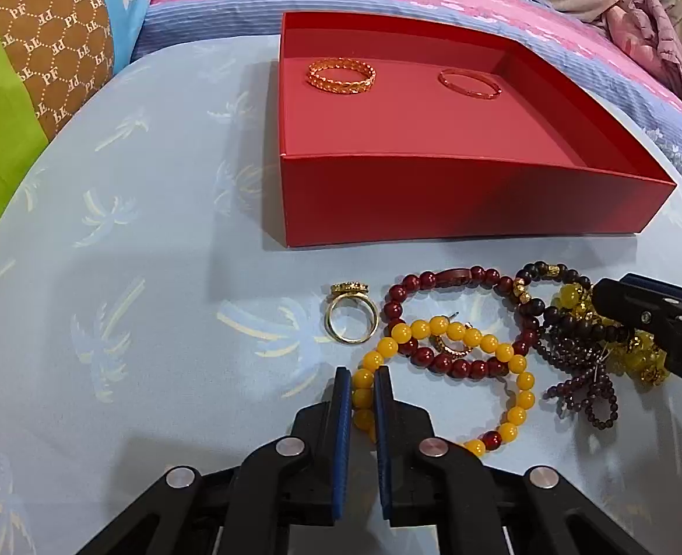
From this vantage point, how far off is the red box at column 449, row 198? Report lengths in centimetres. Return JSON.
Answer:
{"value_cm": 14.3}
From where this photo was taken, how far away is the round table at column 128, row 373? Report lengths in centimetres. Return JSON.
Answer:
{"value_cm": 12.0}
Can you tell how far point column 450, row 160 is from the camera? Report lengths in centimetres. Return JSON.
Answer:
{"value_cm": 12.5}
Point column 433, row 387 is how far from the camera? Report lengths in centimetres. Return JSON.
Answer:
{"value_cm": 12.8}
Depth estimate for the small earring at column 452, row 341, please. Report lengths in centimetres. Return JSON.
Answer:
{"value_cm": 13.6}
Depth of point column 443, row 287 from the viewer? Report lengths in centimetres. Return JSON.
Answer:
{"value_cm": 15.2}
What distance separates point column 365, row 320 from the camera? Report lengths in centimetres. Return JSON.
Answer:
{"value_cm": 14.3}
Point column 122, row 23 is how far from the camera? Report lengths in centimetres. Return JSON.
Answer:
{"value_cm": 27.8}
